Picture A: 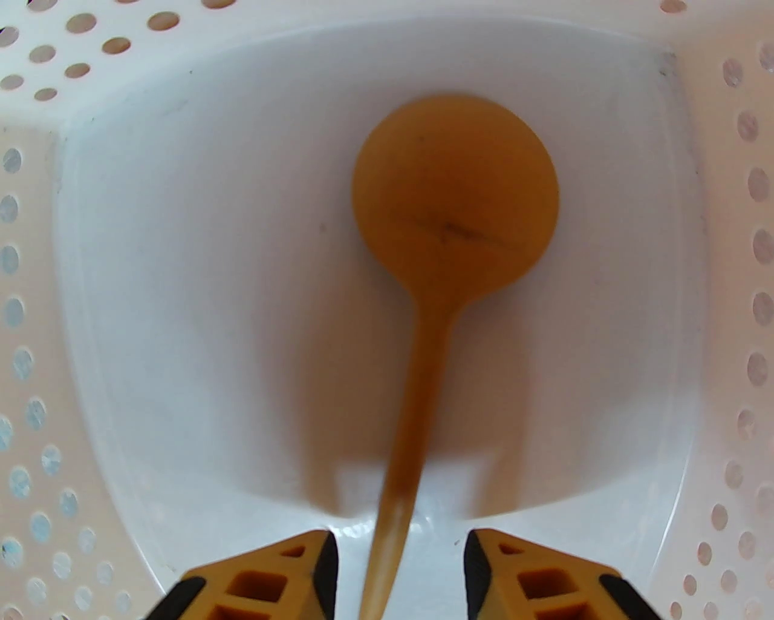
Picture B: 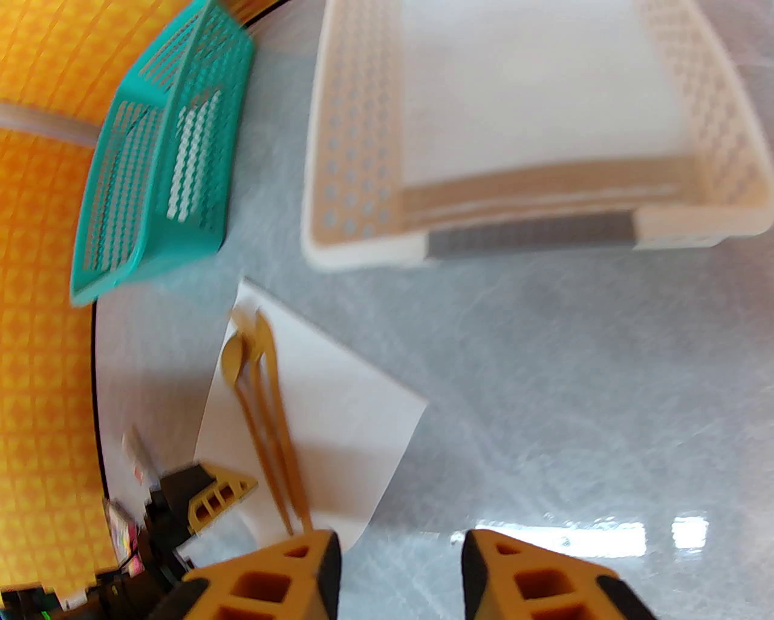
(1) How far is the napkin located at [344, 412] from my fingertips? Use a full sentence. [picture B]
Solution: From the end effector fingertips to the napkin located at [344, 412] it is 18.8 centimetres.
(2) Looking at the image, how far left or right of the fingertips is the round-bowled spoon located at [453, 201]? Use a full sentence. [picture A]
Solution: Compared with the fingertips, the round-bowled spoon located at [453, 201] sits off to the side by 1.0 centimetres right.
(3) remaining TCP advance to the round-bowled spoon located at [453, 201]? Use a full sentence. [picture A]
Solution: The round-bowled spoon located at [453, 201] lies ahead of the gripper tips, along the gripper axis, by 2.1 centimetres.
